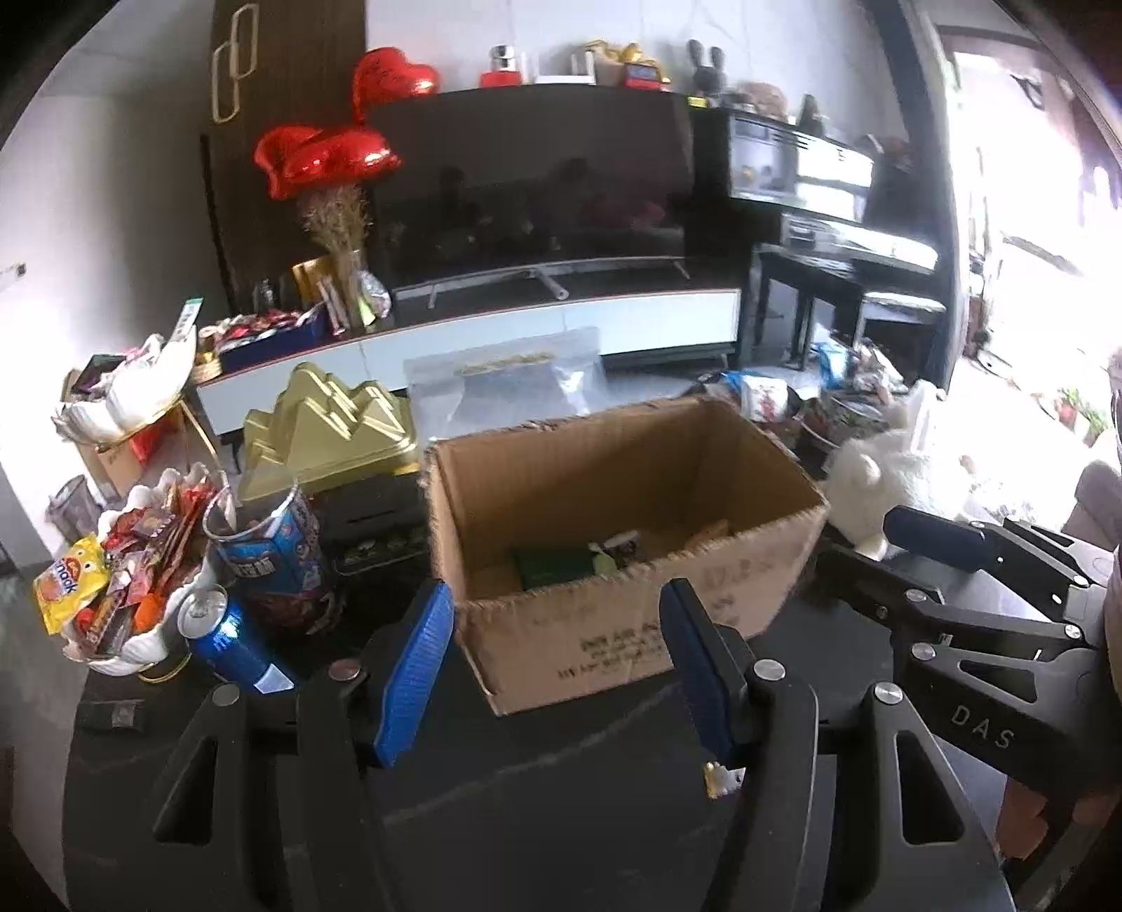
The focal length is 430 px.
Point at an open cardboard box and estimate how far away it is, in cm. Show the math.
Location: (616, 477)
Opposite edges: (603, 410), (657, 674)
Size in the image = sqrt((657 - 603)**2 + (674 - 410)**2) = 269 px
Real size ~ 20.3 cm
Distance = focal length * real size / size in the image = 430 * 20.3 / 269 = 32.4 cm
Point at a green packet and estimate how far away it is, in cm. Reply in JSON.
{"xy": [553, 564], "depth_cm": 36.8}
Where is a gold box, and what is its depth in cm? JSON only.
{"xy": [330, 435], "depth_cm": 37.5}
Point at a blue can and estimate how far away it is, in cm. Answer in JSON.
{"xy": [225, 638], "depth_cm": 22.5}
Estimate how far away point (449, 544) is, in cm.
27.8
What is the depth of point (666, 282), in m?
1.408
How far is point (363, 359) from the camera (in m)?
1.209
